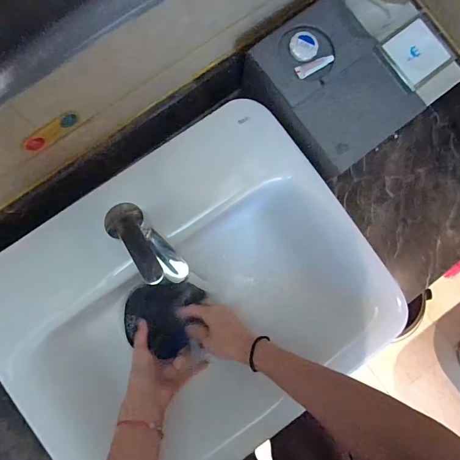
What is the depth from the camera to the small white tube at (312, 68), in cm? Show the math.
Edge pixels: (296, 74), (334, 59)
Physical span parallel to the image plane ~ 6.1 cm
Span in the image = sqrt((334 - 296)**2 + (74 - 59)**2) = 41 px
Focal length ~ 340 px
Depth = focal length * physical span / span in the image = 340 * 6.1 / 41 = 50.6 cm
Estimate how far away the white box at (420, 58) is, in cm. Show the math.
Edge pixels: (397, 32), (432, 74)
Physical span parallel to the image plane ~ 8.1 cm
Span in the image = sqrt((432 - 397)**2 + (74 - 32)**2) = 55 px
Depth = focal length * physical span / span in the image = 340 * 8.1 / 55 = 50.1 cm
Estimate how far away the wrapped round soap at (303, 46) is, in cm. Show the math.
Edge pixels: (304, 30), (304, 62)
Physical span parallel to the image plane ~ 4.7 cm
Span in the image = 62 - 30 = 32 px
Depth = focal length * physical span / span in the image = 340 * 4.7 / 32 = 49.9 cm
